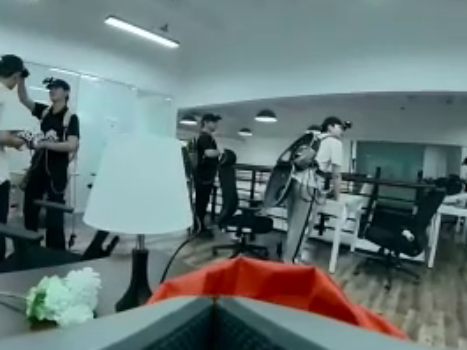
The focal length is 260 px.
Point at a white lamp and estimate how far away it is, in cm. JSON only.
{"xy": [140, 194], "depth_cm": 45.0}
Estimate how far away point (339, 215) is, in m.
2.481
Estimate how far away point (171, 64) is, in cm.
543.7
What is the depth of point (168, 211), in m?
0.463
